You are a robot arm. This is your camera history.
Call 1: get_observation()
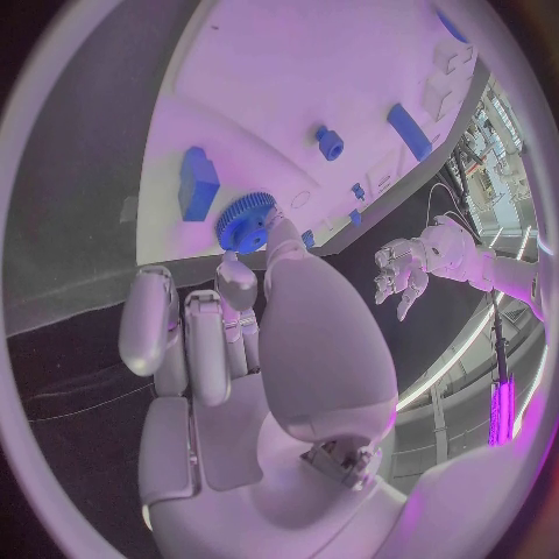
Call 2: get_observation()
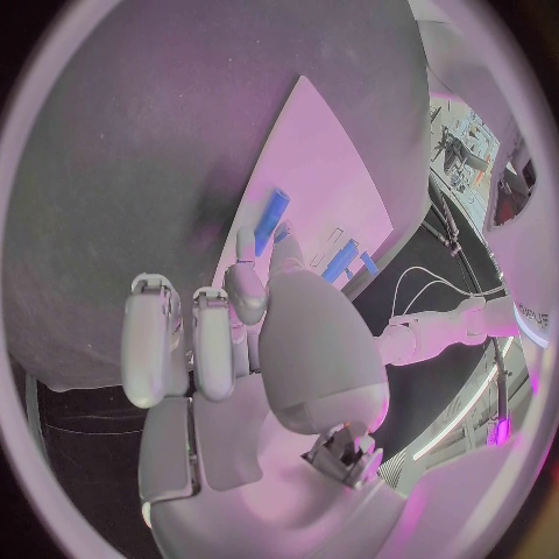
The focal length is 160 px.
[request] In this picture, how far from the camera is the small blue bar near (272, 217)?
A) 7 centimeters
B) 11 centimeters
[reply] B) 11 centimeters
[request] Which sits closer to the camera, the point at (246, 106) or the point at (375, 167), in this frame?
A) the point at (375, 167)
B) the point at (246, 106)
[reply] B) the point at (246, 106)
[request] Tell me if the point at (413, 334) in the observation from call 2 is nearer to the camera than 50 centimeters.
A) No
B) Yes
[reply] B) Yes
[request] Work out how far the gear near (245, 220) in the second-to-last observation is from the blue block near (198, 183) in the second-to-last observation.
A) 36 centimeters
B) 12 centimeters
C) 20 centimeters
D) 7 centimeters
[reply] D) 7 centimeters
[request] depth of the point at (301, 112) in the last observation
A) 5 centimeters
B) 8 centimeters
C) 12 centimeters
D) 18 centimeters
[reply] B) 8 centimeters
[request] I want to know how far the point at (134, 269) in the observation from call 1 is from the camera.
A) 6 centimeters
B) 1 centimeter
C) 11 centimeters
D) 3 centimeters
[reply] C) 11 centimeters
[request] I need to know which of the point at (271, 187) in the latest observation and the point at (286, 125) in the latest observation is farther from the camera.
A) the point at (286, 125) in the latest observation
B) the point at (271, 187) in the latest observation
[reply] B) the point at (271, 187) in the latest observation
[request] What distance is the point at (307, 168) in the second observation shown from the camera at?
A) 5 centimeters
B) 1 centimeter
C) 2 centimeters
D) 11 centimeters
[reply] D) 11 centimeters
